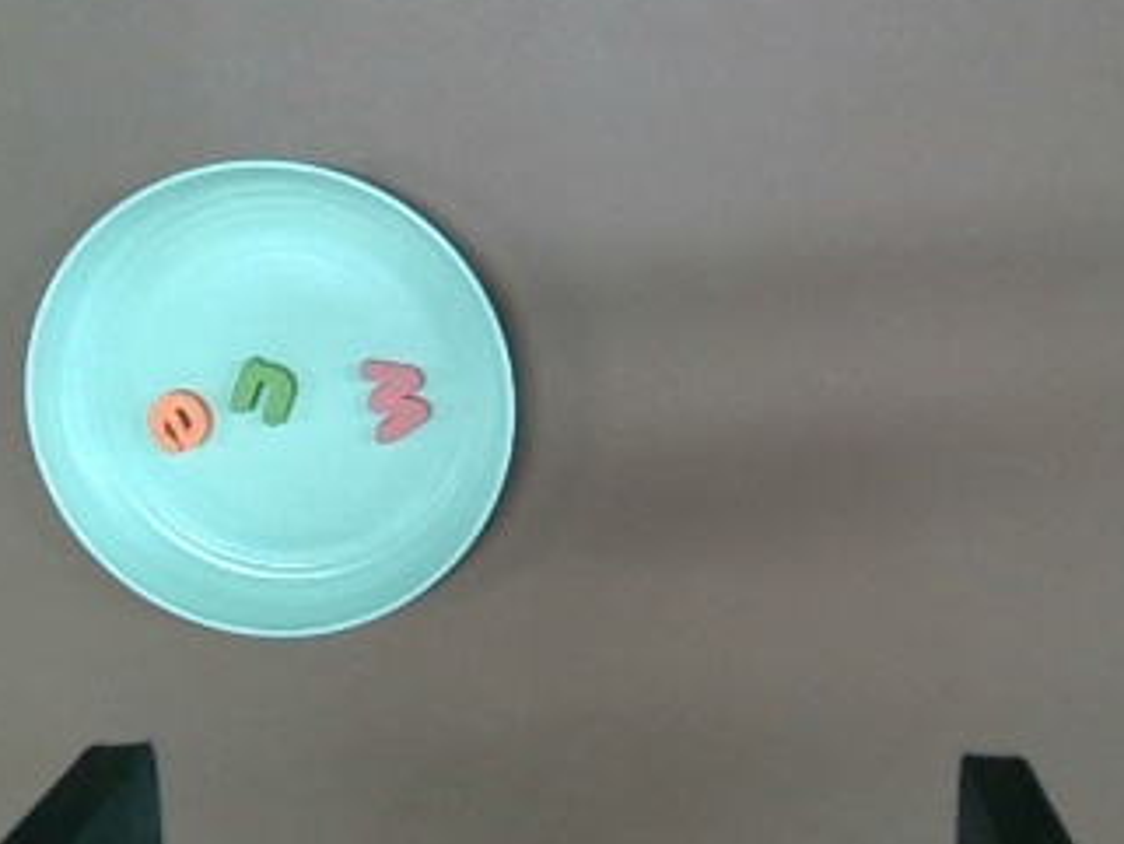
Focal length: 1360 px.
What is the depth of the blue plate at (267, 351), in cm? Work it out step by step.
Actual size ≈ 19.7 cm
Edge pixels: (26, 399), (512, 399)
Size in pixels = 512 - 26 = 486 px
Distance = focal length × actual size / size in pixels = 1360 × 19.7 / 486 = 55.1 cm
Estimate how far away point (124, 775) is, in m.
0.139
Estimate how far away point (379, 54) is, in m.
0.548
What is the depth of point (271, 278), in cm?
55.9
